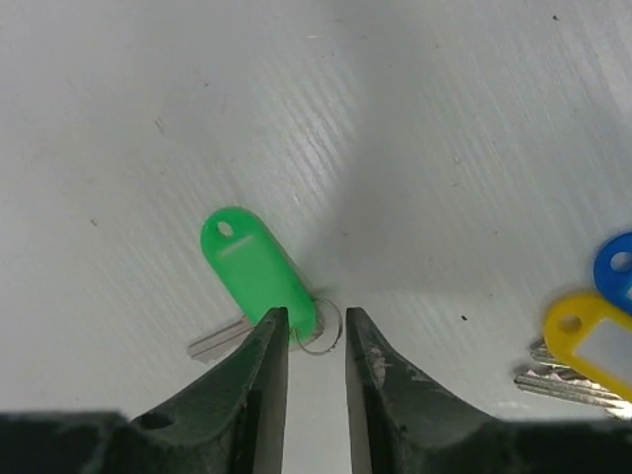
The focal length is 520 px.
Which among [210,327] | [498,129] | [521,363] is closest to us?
[498,129]

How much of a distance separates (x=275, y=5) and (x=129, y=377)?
0.14 meters

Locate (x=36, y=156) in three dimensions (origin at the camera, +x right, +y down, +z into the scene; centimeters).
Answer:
(-8.9, -2.6, 16.6)

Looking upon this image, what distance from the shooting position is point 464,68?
12.8 centimetres

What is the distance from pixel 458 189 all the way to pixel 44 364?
170 mm

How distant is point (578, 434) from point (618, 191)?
118 mm

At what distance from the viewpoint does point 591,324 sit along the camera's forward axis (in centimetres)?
14.3

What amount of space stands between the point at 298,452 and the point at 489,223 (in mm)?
111

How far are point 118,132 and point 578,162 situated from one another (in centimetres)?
12.9

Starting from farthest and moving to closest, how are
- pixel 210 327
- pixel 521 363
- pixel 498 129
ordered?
pixel 210 327
pixel 521 363
pixel 498 129

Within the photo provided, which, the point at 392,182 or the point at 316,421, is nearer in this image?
the point at 392,182

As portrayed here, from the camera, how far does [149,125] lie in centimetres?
15.3

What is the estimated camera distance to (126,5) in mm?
141

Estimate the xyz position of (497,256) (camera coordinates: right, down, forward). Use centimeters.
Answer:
(5.1, 0.6, 14.5)

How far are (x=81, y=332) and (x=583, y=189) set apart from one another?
173mm

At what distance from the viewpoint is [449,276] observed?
0.15m

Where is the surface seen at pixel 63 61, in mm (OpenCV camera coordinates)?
(-73, -51, 151)

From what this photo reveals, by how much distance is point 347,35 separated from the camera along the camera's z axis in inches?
5.16

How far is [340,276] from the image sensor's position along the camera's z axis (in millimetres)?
158

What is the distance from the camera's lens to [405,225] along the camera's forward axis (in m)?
0.15

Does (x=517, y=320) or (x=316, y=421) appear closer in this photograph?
(x=517, y=320)

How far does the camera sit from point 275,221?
156 mm
